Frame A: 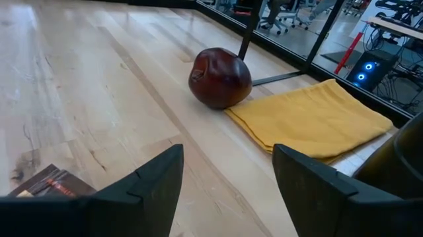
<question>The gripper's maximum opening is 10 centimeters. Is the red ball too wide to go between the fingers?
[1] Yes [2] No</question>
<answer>2</answer>
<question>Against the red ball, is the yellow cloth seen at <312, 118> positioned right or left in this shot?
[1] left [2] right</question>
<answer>2</answer>
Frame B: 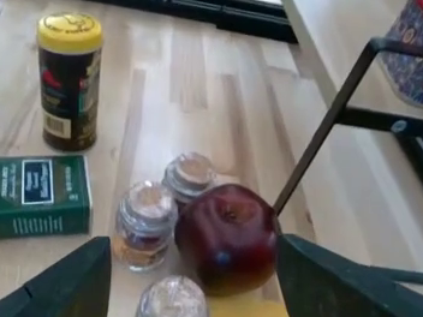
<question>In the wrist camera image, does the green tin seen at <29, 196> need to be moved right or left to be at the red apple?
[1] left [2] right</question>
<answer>2</answer>
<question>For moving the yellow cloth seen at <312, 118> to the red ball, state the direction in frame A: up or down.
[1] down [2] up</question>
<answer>2</answer>
